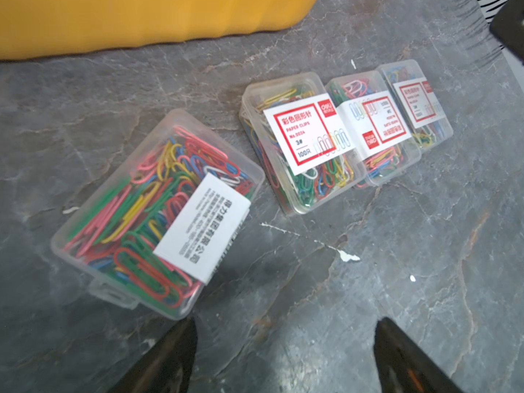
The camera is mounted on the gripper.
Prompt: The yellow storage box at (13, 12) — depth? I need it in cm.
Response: 8.1 centimetres

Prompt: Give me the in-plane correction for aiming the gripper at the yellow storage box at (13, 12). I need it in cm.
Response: Left 9.0 centimetres, up 10.0 centimetres

